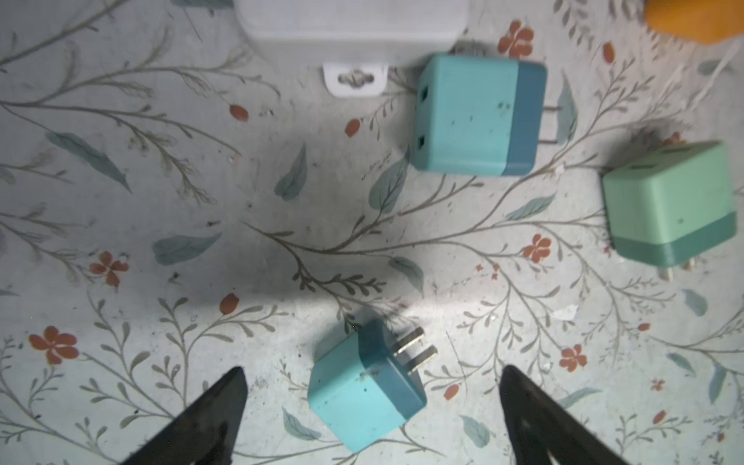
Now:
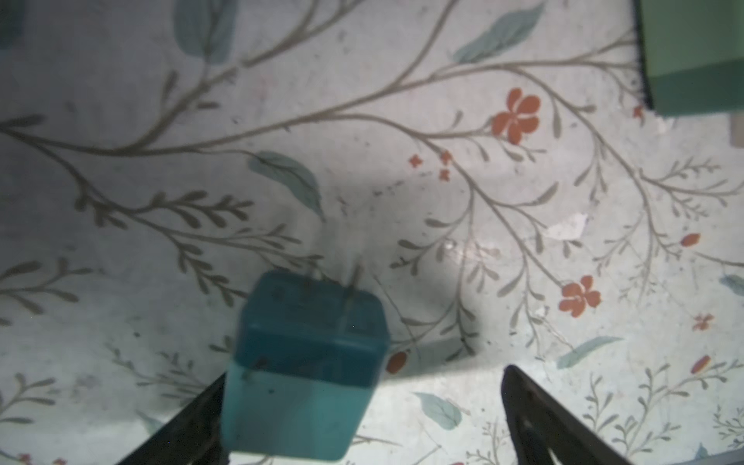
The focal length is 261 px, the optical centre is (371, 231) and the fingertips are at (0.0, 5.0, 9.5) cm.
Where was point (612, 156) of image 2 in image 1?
[592, 273]
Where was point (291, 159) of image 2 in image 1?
[412, 262]
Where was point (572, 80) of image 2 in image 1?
[569, 231]
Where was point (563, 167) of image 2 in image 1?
[563, 277]
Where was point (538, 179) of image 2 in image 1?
[548, 283]
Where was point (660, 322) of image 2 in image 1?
[628, 381]
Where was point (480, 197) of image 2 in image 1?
[514, 290]
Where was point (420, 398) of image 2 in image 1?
[463, 420]
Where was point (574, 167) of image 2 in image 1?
[570, 277]
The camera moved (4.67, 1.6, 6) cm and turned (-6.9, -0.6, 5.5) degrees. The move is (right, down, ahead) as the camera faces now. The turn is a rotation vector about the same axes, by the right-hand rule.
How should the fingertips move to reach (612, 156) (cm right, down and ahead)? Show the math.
Match in image 1: (592, 273)
Lens distortion: small, but non-square pixels can throw off triangulation
Depth by eye: about 8.9 cm
Right of the camera: about 8.3 cm
Down from the camera: about -2.4 cm
From the fingertips = (right, down, depth) - fingertips = (8.3, -2.4, 8.9) - (0.0, 5.0, 9.5) = (8.3, -7.4, -0.6) cm
Between the fingers? no
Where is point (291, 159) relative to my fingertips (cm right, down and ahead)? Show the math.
Match in image 1: (412, 262)
Lens distortion: small
Without the rotation = (412, 262) rotated by (6.9, 0.6, -5.5) degrees = (416, 226)
Parallax in x = 416 - 291 = 125 px
Pixels from centre = 416 - 371 = 45 px
Depth = (focal length * move right - pixels from centre * move ahead) / parallax = (261 * 4.67 - 45 * 6) / 125 = (1218.87 - 270) / 125 = 948.87 / 125 = 7.6 cm
Right of the camera = (x - centre x) * depth / focal length = (291 - 371) * 7.6 / 261 = -2.3 cm
Down from the camera = (y - centre y) * depth / focal length = (159 - 231) * 7.6 / 261 = -2.1 cm
From the fingertips = (right, down, depth) - fingertips = (-2.3, -2.1, 7.6) - (0.0, 5.0, 9.5) = (-2.3, -7.1, -1.9) cm
Between the fingers? no
